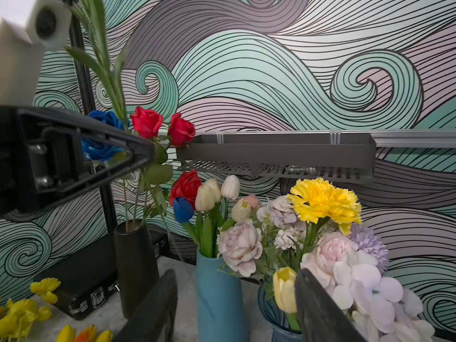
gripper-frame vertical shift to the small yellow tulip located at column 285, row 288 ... down: 11.5 cm
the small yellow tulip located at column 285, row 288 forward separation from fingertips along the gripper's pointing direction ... 7.6 cm
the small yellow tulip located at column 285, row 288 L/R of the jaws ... right
